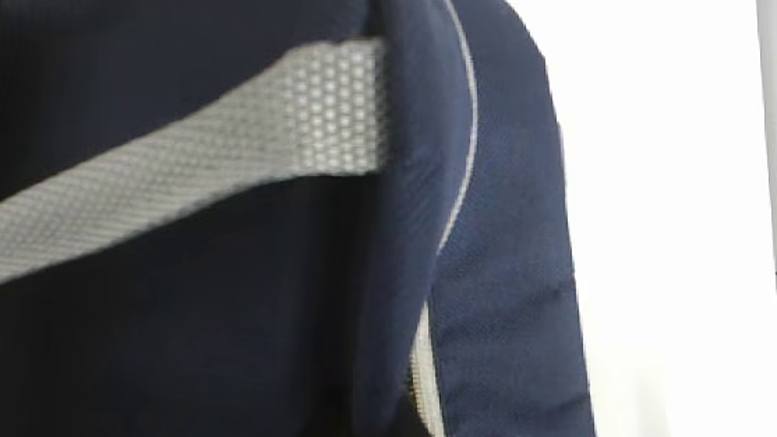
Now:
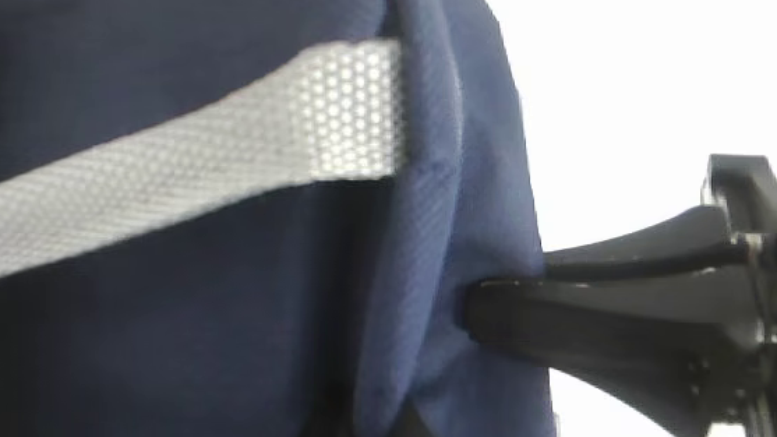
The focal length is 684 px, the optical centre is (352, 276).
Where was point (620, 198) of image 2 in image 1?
[713, 224]
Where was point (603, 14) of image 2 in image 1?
[701, 36]
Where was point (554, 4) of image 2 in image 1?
[651, 26]
